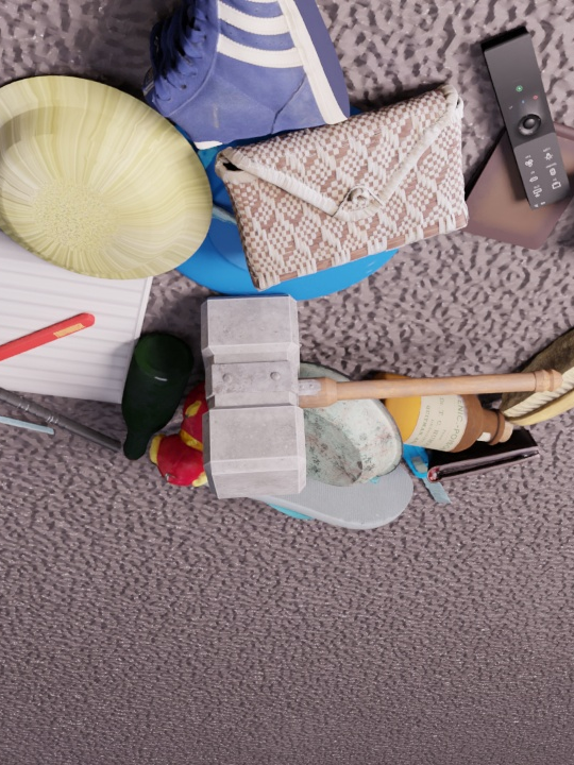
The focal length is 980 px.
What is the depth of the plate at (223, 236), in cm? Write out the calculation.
Opposite edges: (198, 150), (386, 263)
True size parallel to the image plane ≈ 17.7 cm
Size in the image = √((386 - 198)² + (263 - 150)²) = 219 px
Depth = focal length × true size / size in the image = 980 × 17.7 / 219 = 79.2 cm
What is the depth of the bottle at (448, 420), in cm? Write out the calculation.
Opposite edges: (397, 427), (513, 425)
True size parallel to the image plane ≈ 11.9 cm
Size in the image = √((513 - 397)² + (427 - 425)²) = 116 px
Depth = focal length × true size / size in the image = 980 × 11.9 / 116 = 100.5 cm
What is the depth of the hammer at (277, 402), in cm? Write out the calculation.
Opposite edges: (206, 382), (561, 382)
True size parallel to the image plane ≈ 31.4 cm
Size in the image = 561 - 206 = 355 px
Depth = focal length × true size / size in the image = 980 × 31.4 / 355 = 86.7 cm
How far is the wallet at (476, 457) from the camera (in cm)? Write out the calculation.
Opposite edges: (428, 468), (537, 442)
True size parallel to the image plane ≈ 12.1 cm
Size in the image = √((537 - 428)² + (468 - 442)²) = 112 px
Depth = focal length × true size / size in the image = 980 × 12.1 / 112 = 105.9 cm
